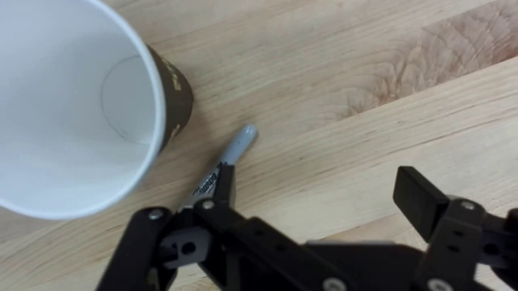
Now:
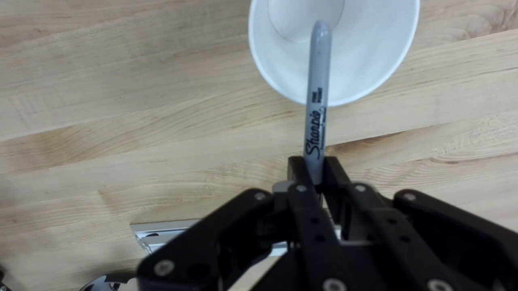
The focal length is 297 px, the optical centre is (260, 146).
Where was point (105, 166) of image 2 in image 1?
out of view
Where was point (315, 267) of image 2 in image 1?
on the gripper
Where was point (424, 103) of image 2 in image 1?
[335, 198]
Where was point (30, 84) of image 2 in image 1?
out of view
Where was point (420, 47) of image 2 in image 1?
[302, 132]
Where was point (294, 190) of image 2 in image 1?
on the gripper
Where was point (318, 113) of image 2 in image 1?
moved
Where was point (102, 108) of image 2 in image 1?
out of view
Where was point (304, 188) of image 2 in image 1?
on the gripper
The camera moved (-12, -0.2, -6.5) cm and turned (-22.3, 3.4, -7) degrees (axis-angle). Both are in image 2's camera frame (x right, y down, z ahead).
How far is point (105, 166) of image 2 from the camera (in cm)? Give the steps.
Match in image 1: out of view, so can't triangulate
Estimated depth ≈ 33.1 cm
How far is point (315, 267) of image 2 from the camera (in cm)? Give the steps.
Match in image 1: it moves with the camera, so can't triangulate
Estimated depth ≈ 7.5 cm
